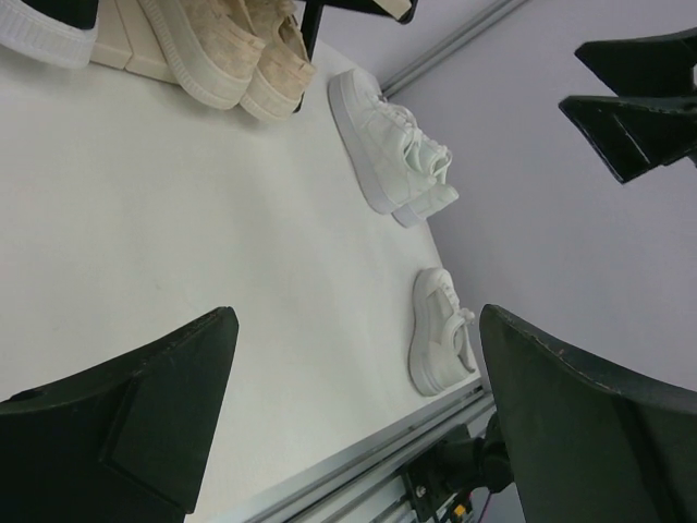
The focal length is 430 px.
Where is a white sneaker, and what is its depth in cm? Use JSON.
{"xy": [437, 158], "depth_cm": 77.1}
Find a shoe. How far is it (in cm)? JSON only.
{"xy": [441, 359], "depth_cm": 62.2}
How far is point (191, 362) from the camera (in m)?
0.111
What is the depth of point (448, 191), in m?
0.731
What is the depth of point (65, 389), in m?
0.079
